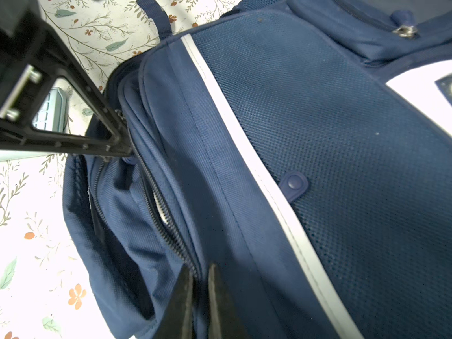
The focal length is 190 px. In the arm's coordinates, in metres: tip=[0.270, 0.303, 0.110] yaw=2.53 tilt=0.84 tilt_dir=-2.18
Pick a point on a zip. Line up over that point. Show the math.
Zip: pixel (171, 241)
Going straight down, the gripper lands at: (200, 273)
Offset right in the image: about -0.015 m
Offset up in the image: about 0.014 m
Image right, in the arm's axes = (cos(yaw), sin(yaw)) = (cos(2.53), sin(2.53)) = (-0.819, 0.574)
Image up, in the arm's axes = (-sin(yaw), cos(yaw)) = (-0.574, -0.819)
Move = offset right * image right + offset up * image up = -0.015 * (-0.819, 0.574) + 0.014 * (-0.574, -0.819) = (0.004, -0.020) m
Target = tip + move = (0.270, 0.303) + (0.004, -0.020) = (0.274, 0.283) m
Length of the move = sqrt(0.004^2 + (-0.020)^2) = 0.02040 m
Lined up already (within 0.02 m)? 0.02040 >= 0.02, so no
